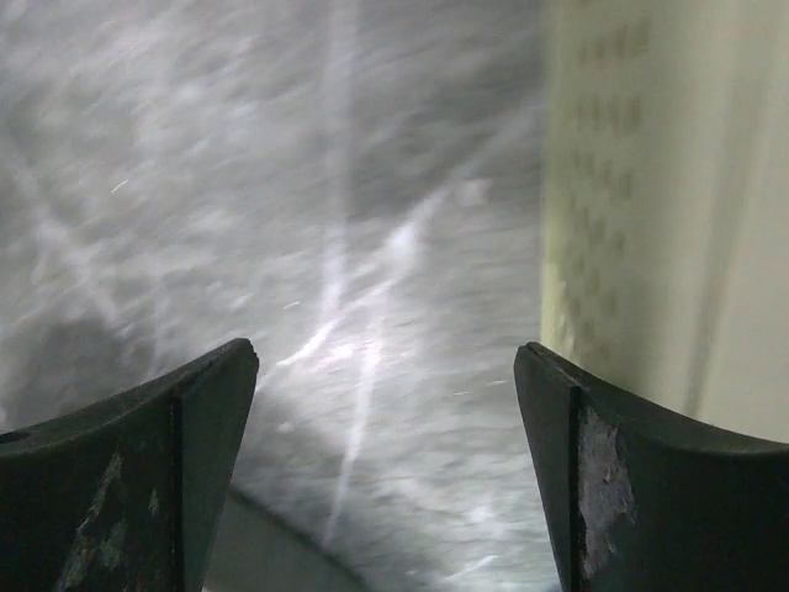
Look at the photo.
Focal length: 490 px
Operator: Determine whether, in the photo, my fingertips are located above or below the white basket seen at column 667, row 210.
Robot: The fingertips appear below the white basket seen at column 667, row 210 in the photo.
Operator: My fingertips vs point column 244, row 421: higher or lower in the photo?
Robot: The fingertips are higher in the photo.
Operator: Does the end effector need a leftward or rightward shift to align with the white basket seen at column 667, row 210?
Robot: Right, I think.
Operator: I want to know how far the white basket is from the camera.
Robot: 16.7 centimeters.
